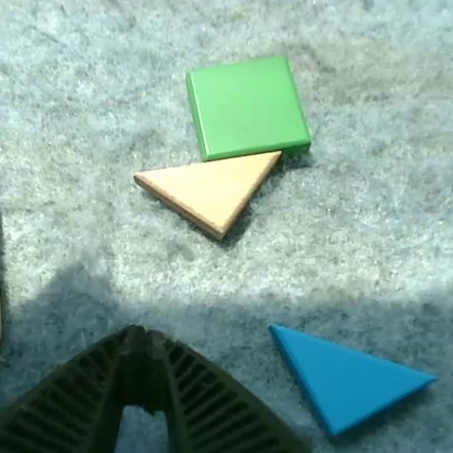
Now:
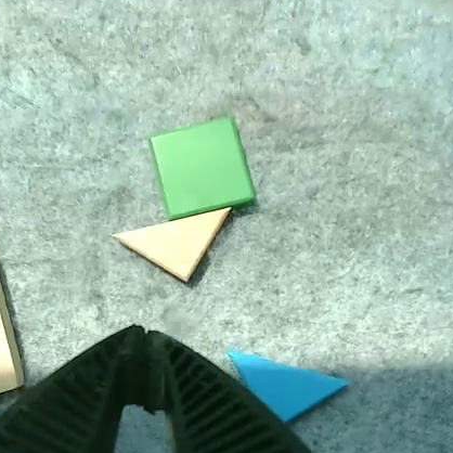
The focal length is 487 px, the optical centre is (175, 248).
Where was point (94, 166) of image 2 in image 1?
[120, 108]
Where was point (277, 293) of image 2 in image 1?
[336, 262]
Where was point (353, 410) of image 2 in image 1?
[442, 423]
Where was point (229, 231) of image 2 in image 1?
[276, 184]
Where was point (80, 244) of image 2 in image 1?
[93, 190]
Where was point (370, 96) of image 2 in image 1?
[443, 53]
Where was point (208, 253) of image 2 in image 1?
[250, 205]
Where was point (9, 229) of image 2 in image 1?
[10, 170]
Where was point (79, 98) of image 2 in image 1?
[111, 38]
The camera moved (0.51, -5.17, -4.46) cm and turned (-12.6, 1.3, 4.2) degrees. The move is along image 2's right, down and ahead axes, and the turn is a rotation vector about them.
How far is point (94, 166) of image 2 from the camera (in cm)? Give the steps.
Same point in image 1: (120, 108)
Lens distortion: small
Without the rotation = (120, 108) rotated by (12.6, -1.3, -4.2) degrees = (88, -13)
Shift in y = -13 - 166 = -179 px
Pixels from centre = -13 - 248 = -261 px
Depth = (focal length * move down - pixels from centre * move ahead) / shift = (487 * (-5.17) - (-261) * (-4.46)) / (-179) = (-2517.79 - 1164.06) / (-179) = -3681.85 / (-179) = 20.6 cm
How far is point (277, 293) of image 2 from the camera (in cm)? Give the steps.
Same point in image 1: (336, 262)
Lens distortion: small
Without the rotation = (336, 262) rotated by (12.6, -1.3, -4.2) degrees = (324, 142)
Shift in y = 142 - 293 = -151 px
Pixels from centre = 142 - 248 = -106 px
Depth = (focal length * move down - pixels from centre * move ahead) / shift = (487 * (-5.17) - (-106) * (-4.46)) / (-151) = (-2517.79 - 472.76) / (-151) = -2990.55 / (-151) = 19.8 cm
